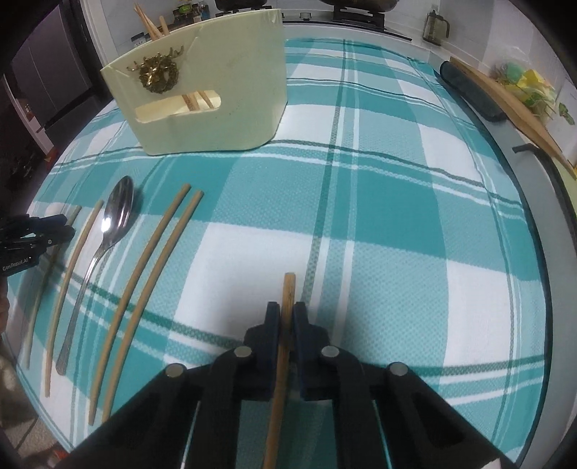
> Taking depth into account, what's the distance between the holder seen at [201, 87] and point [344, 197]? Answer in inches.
about 5.5 inches
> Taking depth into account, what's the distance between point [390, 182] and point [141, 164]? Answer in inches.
about 9.9 inches
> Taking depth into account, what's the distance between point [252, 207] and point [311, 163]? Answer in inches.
about 2.5 inches
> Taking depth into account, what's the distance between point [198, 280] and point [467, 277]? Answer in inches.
about 7.6 inches
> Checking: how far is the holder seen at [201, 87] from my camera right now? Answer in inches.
about 4.9 inches
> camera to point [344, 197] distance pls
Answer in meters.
about 0.157 meters
